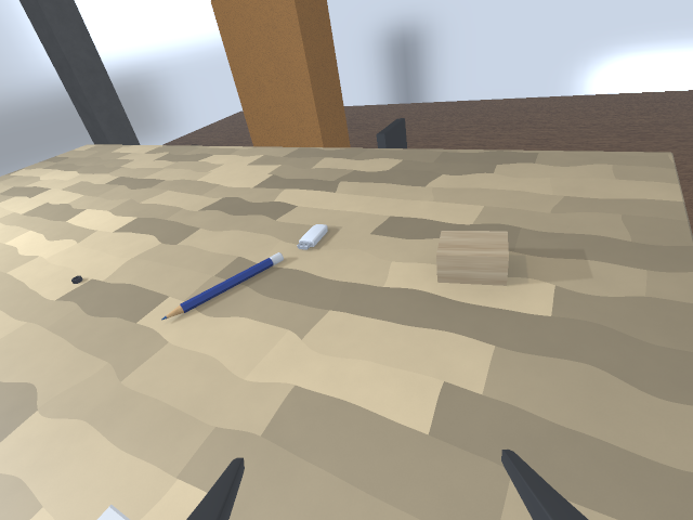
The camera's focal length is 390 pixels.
(1) i need the depth for the pencil at pixel [225, 285]
A) 71.4 cm
B) 39.2 cm
Solution: B
(2) Looking at this photo, would you say point [598, 457] is nearer to the camera than the nut at pixel [77, 280]?
A) Yes
B) No
Solution: A
(3) what depth is the block at pixel [473, 257] at
A) 32.7 cm
B) 68.1 cm
Solution: A
(4) Now determine: the plug at pixel [312, 236] or point [473, 336], which is farther from the camera?
A) point [473, 336]
B) the plug at pixel [312, 236]
Solution: B
(5) Which is nearest the camera out of point [296, 351] and point [535, 466]?
A) point [535, 466]
B) point [296, 351]
Solution: A
